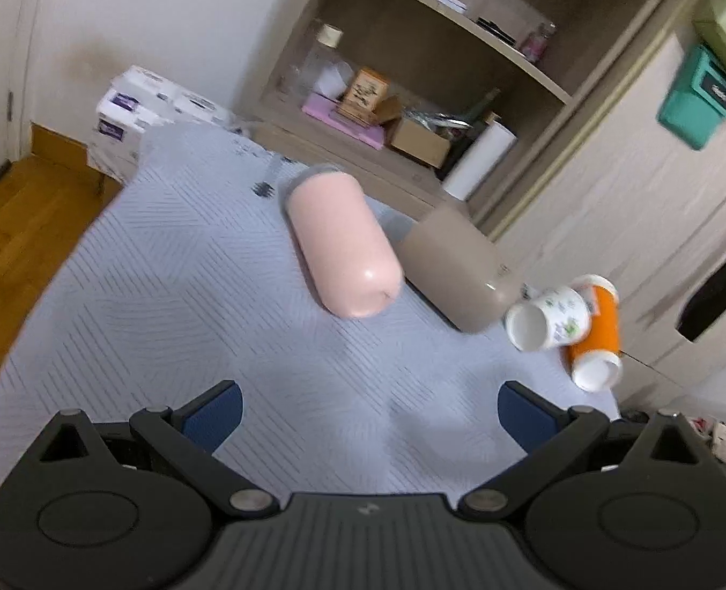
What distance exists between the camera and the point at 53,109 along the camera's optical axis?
3.042 ft

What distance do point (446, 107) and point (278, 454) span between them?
0.893 meters

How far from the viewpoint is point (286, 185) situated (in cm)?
35.7

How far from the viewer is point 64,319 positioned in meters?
0.177

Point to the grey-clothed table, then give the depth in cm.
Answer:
(157, 303), 21.8 cm

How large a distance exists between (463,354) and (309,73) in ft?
2.184

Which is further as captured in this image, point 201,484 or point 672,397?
point 672,397

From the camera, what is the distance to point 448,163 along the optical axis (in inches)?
31.48

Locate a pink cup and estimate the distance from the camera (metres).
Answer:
(340, 252), 0.268 metres

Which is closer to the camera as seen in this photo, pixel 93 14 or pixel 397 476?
pixel 397 476

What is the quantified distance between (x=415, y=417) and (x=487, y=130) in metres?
0.630

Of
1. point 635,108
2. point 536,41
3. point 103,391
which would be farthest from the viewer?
point 536,41

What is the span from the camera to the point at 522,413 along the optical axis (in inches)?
4.82

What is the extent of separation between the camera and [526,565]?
43 millimetres

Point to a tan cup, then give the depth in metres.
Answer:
[455, 271], 0.322 metres

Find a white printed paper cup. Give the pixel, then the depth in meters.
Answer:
[549, 319], 0.365 meters

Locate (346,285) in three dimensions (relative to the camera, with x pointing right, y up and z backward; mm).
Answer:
(-11, 7, -265)

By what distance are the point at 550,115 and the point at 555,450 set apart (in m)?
0.722

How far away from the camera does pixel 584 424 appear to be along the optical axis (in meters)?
0.083

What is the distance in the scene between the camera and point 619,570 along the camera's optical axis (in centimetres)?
3.7

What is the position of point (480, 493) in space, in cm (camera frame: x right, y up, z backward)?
(2.0, -3.4, -6.1)

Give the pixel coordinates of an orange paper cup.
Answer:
(597,341)
